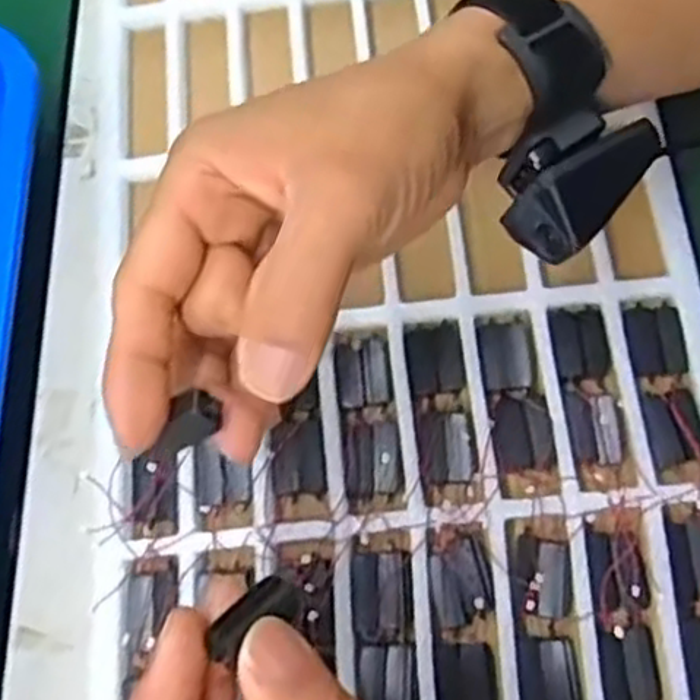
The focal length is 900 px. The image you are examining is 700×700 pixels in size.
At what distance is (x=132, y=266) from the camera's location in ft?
0.908

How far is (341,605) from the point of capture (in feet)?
1.238

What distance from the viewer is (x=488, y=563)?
371 mm

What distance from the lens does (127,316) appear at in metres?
0.271

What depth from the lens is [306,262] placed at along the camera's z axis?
0.257m

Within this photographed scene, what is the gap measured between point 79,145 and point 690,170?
0.284 meters

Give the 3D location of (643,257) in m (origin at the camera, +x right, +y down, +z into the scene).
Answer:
(0.125, -0.040, 0.377)

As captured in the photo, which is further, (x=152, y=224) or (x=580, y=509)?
(x=580, y=509)

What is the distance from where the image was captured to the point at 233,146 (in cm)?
27.2

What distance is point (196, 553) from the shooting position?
0.381 meters

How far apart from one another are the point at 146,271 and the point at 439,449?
15.7 cm

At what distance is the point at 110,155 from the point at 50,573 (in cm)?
17.9

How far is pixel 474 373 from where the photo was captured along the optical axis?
382 millimetres

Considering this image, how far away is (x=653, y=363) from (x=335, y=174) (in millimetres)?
184

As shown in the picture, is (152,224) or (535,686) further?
(535,686)

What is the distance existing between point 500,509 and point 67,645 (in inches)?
7.14

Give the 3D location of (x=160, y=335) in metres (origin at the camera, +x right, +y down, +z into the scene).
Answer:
(-0.055, -0.006, 0.272)

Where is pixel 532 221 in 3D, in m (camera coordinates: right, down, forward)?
(0.065, -0.046, 0.315)

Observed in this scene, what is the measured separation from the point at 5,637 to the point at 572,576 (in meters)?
0.234

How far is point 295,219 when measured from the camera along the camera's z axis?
25.6 centimetres

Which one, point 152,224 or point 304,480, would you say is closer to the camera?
point 152,224
